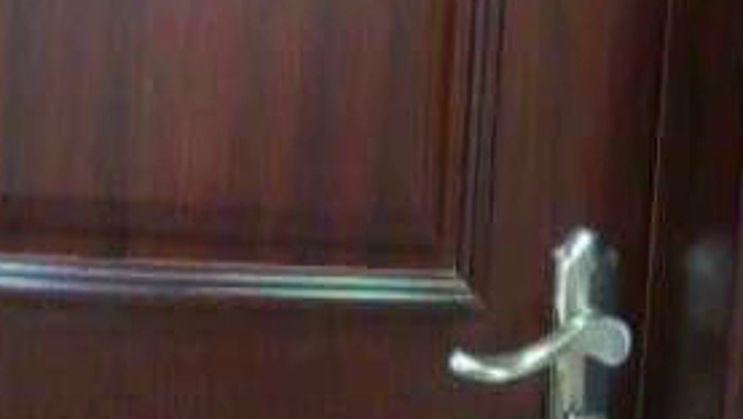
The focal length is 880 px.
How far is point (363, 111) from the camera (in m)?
0.55
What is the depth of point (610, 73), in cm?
57.0
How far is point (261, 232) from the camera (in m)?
0.54
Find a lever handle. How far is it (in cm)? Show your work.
Location: (599, 339)
Opposite edges: (448, 363), (631, 336)
Size in the image = √((631 - 448)² + (363 - 336)²) = 185 px
Actual size ≈ 11.4 cm
Depth = focal length × actual size / size in the image = 880 × 11.4 / 185 = 54.2 cm
